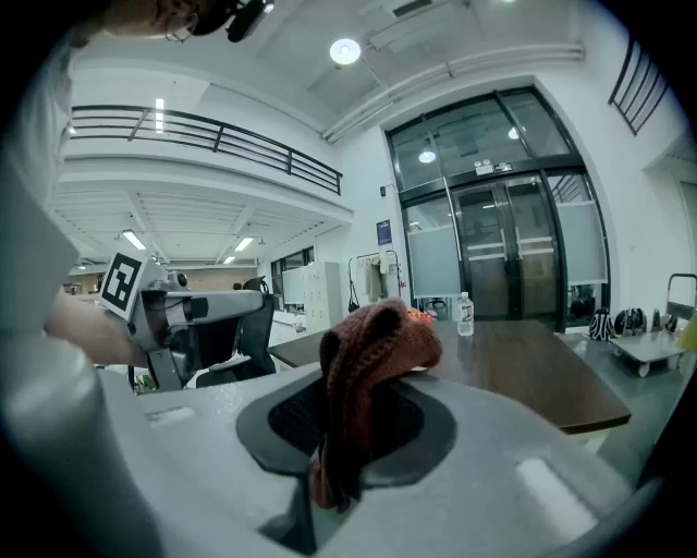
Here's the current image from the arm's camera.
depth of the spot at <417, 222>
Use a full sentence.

The distance between the lens and the spot at <417, 222> is 2.96m.

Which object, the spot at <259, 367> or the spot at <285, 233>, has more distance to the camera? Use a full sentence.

When the spot at <259, 367> and the spot at <285, 233> are compared by camera distance, the farther is the spot at <285, 233>.

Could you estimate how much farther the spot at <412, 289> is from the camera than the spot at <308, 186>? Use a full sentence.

Measured from the camera, the spot at <412, 289> sits behind the spot at <308, 186> by 0.46m.

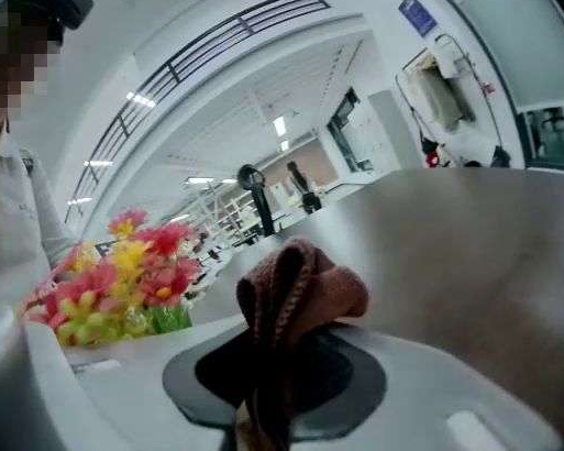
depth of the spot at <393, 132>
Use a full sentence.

The distance between the lens and the spot at <393, 132> is 2.10m.

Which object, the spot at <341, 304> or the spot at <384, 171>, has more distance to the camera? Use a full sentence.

When the spot at <341, 304> and the spot at <384, 171> are compared by camera distance, the farther is the spot at <384, 171>.

